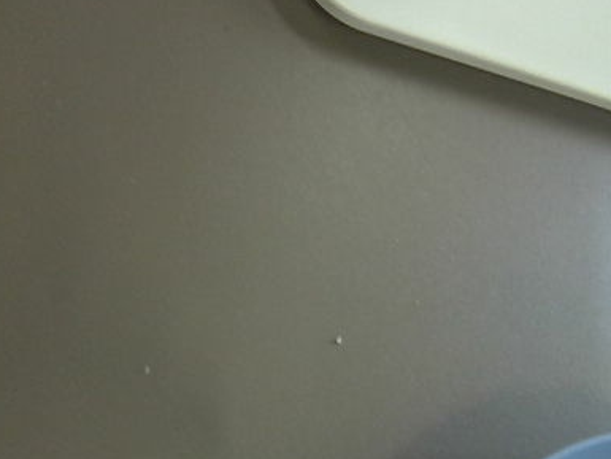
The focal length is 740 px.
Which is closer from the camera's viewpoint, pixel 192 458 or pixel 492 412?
pixel 192 458

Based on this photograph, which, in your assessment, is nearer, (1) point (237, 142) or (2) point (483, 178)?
(1) point (237, 142)

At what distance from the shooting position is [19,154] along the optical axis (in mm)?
232

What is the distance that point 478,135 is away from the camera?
0.990 feet

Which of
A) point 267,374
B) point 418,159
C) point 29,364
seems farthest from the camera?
point 418,159

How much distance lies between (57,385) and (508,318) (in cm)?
16.6

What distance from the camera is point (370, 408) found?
0.251m

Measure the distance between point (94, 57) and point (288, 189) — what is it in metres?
0.078

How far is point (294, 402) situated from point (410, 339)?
1.99 inches

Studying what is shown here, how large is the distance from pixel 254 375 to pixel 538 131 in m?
0.164

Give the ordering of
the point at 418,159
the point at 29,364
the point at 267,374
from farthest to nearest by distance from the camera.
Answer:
the point at 418,159
the point at 267,374
the point at 29,364

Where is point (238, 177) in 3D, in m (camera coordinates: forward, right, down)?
(0.257, -0.023, -0.018)

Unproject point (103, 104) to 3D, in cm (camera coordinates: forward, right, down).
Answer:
(24.7, -6.6, -4.1)

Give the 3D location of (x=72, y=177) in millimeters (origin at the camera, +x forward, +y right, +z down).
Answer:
(236, -74, -16)

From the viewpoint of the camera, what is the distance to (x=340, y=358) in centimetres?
25.2

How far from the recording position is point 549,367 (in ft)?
0.929

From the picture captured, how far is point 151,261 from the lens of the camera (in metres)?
0.237

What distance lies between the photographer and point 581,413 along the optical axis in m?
0.283

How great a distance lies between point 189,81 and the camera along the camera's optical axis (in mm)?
261

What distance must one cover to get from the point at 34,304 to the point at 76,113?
6.4cm

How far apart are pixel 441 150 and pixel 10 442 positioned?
18.6 cm

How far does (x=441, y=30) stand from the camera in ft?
1.007
